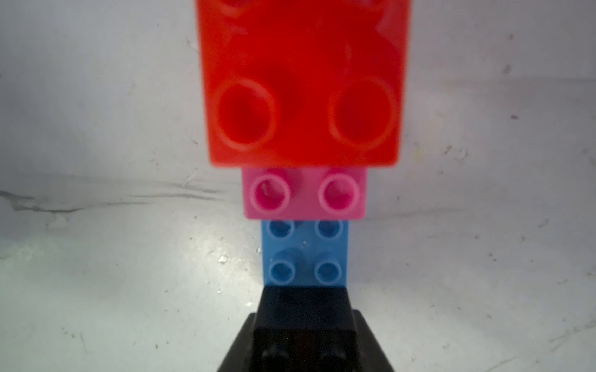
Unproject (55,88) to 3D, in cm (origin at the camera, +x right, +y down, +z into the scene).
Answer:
(-8.9, -3.3, 8.8)

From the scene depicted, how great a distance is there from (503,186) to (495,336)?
68 millimetres

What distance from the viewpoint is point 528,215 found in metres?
0.095

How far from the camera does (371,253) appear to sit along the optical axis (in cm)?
10.0

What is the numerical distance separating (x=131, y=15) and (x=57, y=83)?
37 millimetres

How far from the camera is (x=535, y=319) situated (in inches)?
4.15

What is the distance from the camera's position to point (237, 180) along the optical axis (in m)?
0.095

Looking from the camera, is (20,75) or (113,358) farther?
(113,358)

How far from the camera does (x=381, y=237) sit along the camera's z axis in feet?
0.323

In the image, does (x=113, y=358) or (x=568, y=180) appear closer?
(x=568, y=180)

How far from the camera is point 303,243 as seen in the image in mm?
90

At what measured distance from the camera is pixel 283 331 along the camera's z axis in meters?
0.075

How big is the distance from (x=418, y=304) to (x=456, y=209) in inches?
1.71

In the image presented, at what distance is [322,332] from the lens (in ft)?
0.243

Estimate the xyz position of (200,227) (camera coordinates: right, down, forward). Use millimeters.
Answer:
(-41, 16, 100)

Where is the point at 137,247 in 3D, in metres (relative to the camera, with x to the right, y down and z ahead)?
(-0.069, 0.025, 0.103)

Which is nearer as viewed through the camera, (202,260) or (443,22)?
(443,22)

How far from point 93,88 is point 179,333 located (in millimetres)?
103

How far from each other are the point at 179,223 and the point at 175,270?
21 millimetres

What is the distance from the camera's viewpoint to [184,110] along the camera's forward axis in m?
0.089
